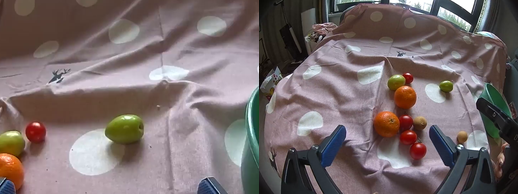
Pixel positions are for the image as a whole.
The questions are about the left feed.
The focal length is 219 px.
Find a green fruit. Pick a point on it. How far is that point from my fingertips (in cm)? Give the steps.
Where the fingertips would meet: at (109, 176), depth ≈ 12.9 cm
Green fruit: at (124, 129), depth ≈ 24.7 cm
Ahead = object depth - fingertip depth = 24.7 - 12.9 = 11.8 cm
Right of the fingertips ≈ 1.8 cm
Down from the fingertips ≈ -2.2 cm
Distance = √(ahead² + right² + down²) = √(11.8² + 1.8² + (-2.2)²) = 12.1 cm
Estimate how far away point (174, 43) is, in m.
0.412
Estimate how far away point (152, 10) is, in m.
0.456
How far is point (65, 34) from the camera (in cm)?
52.0
